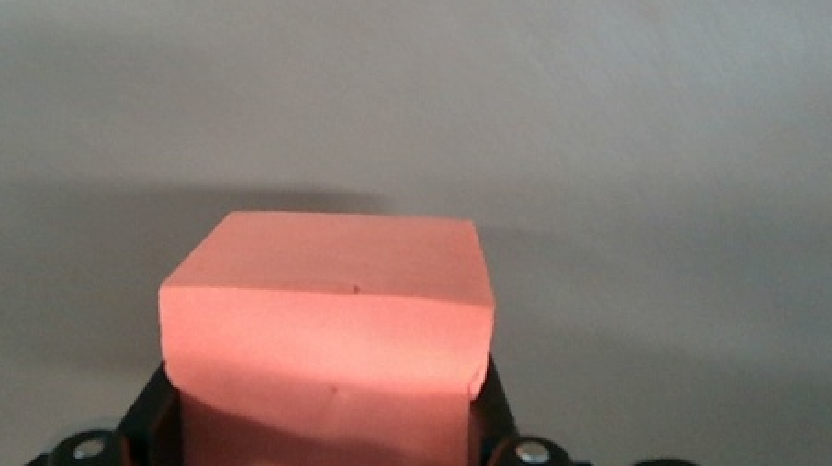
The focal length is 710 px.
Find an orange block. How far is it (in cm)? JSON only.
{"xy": [326, 336], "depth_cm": 12.9}
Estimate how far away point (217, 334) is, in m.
0.13
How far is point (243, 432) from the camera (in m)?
0.13
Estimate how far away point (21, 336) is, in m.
0.23
